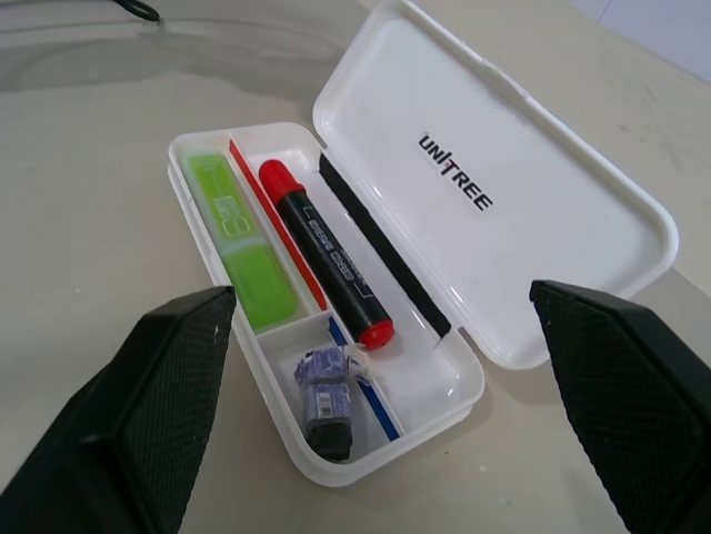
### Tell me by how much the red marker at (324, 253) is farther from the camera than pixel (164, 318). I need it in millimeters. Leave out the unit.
144

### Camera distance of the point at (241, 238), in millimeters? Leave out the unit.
217

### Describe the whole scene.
A white plastic case marked UNITREE lies on a pale, smooth surface with its lid open. Inside are a black marker with red ends, a bright green item, and a small bluish-purple wrapped object, with red, black and blue strips along the compartments. Two dark gripper fingers reach in from the left and right.

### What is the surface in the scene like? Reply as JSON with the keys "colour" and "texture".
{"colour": "beige-grey", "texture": "smooth"}

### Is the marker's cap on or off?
The marker's cap is on.

